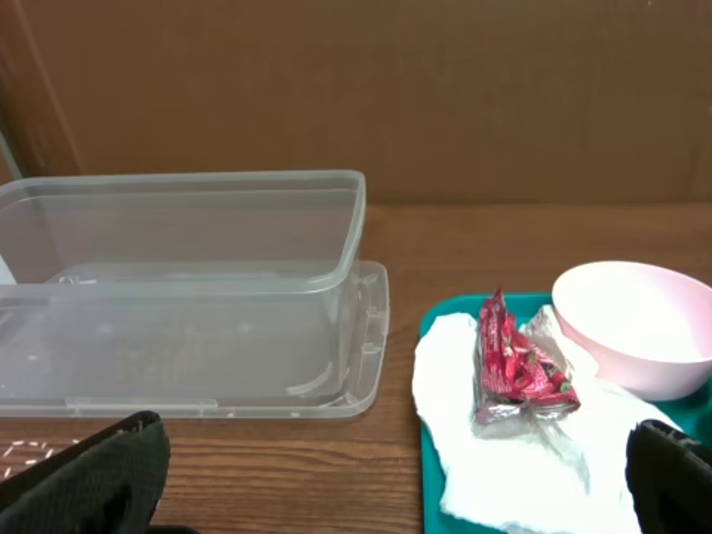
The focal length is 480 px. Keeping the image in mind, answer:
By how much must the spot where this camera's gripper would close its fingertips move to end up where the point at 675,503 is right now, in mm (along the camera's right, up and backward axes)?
(45, -6, 20)

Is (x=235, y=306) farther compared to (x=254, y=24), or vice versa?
(x=254, y=24)

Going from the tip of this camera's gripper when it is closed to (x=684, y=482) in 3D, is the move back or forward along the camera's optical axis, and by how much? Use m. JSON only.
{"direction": "back", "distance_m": 0.022}

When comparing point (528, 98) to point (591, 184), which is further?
point (591, 184)

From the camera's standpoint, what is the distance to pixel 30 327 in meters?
0.317

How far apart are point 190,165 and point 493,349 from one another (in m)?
0.480

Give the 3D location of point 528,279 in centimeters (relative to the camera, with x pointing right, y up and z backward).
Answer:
(16.4, -1.2, -44.2)

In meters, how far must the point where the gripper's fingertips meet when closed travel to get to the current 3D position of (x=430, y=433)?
0.192

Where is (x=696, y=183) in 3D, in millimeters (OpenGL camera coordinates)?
(420, 104, -554)

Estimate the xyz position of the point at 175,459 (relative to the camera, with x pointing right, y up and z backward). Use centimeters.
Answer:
(-10.9, -11.7, -30.4)

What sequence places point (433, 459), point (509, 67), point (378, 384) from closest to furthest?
1. point (433, 459)
2. point (378, 384)
3. point (509, 67)

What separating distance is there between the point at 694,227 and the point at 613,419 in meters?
0.360

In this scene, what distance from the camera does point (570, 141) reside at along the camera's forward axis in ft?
1.801

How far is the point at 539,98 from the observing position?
52.9 cm

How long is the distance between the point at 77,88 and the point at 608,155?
0.645m

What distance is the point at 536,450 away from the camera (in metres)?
0.265

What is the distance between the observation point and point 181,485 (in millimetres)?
287

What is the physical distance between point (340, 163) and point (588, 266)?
344 millimetres

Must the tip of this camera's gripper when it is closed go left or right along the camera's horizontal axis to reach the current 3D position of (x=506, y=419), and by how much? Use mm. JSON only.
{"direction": "right", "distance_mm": 80}

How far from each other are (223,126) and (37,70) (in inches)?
8.85

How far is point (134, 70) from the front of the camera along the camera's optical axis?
0.588 m

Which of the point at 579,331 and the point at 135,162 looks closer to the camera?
the point at 579,331

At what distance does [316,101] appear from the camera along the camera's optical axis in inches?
22.53

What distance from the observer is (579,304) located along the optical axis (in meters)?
0.352

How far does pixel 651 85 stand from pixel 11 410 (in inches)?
25.94

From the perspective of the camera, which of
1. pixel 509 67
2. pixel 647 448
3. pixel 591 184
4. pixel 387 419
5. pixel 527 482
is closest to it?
pixel 647 448

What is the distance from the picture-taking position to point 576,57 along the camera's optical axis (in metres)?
0.501
